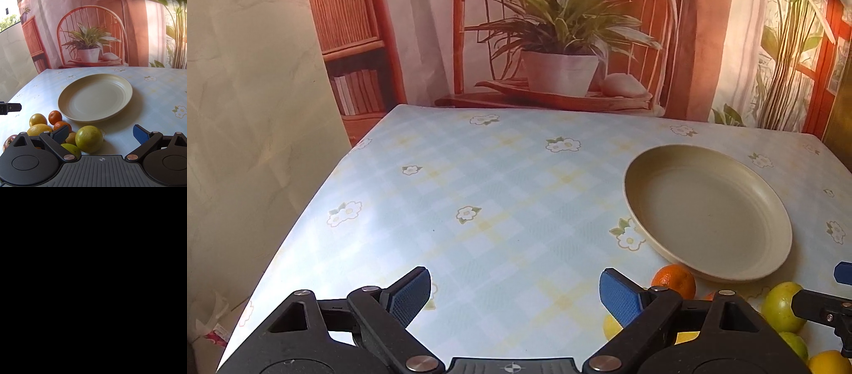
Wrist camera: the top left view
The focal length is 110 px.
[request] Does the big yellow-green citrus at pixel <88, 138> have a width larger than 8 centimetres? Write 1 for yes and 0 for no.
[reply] 0
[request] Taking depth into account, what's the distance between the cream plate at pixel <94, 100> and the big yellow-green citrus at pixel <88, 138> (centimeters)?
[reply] about 13.6 centimetres
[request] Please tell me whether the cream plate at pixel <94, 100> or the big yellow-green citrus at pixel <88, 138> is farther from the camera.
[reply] the cream plate
